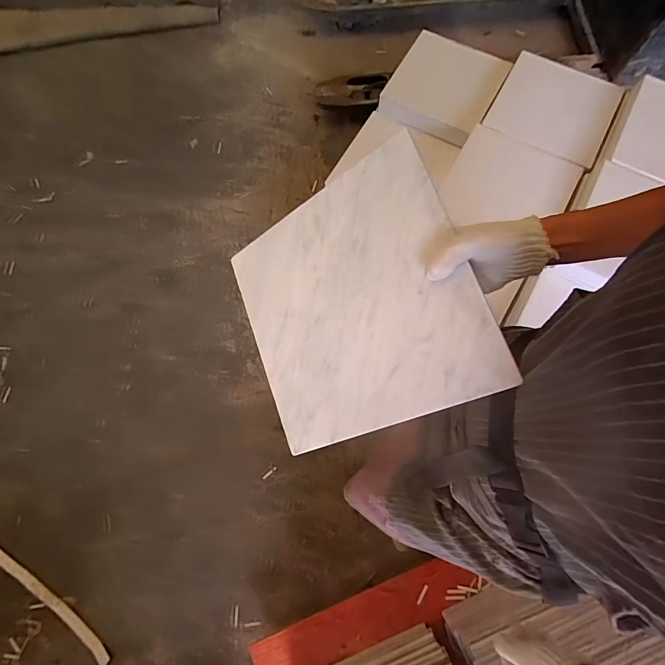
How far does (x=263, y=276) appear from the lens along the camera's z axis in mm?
526

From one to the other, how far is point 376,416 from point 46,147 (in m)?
2.113

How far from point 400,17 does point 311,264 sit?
167.3 centimetres

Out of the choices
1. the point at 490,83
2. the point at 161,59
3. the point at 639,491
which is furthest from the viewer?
the point at 161,59

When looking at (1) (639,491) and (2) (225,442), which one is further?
(2) (225,442)

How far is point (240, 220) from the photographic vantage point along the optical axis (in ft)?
4.977

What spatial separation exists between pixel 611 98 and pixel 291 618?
1.781 metres

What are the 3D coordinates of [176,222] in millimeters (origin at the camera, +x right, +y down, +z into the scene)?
(-640, -449, 1521)

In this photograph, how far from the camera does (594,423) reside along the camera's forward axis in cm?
23.4

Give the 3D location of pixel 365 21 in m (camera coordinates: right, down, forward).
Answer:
(0.141, -1.326, 1.586)

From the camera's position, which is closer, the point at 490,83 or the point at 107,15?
the point at 490,83

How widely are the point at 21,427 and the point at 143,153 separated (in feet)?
3.852

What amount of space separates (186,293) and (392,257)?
3.956ft

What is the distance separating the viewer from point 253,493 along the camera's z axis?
1270mm

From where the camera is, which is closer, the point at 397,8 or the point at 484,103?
the point at 484,103

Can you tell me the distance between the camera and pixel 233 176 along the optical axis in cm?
157.3

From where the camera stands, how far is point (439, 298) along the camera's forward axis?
39.8 cm

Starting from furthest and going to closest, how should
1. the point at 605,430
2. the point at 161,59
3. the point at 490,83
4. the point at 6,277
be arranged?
the point at 161,59
the point at 6,277
the point at 490,83
the point at 605,430

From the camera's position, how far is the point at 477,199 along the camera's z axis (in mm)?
1040

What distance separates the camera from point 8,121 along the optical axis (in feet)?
5.478

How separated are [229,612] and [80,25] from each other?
2639mm

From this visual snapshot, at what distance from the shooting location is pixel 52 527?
1.251 metres

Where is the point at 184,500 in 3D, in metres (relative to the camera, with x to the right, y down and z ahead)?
(-0.501, 0.570, 1.261)
